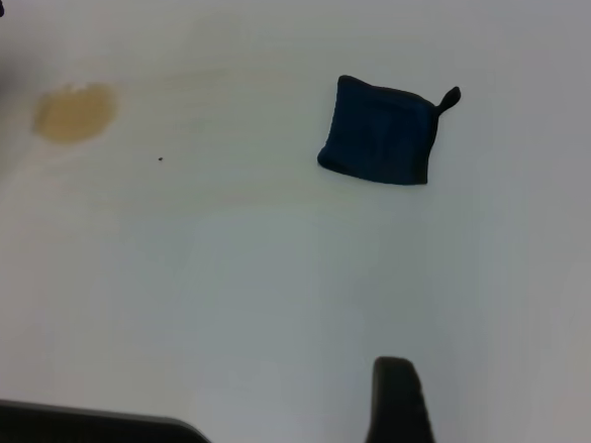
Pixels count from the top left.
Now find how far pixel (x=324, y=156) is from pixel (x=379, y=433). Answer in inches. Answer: 20.5 inches
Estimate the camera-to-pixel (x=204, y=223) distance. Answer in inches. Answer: 22.2 inches
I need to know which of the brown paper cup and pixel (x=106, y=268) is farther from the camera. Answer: Not visible
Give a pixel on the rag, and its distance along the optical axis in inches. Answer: (x=381, y=137), 24.4 inches
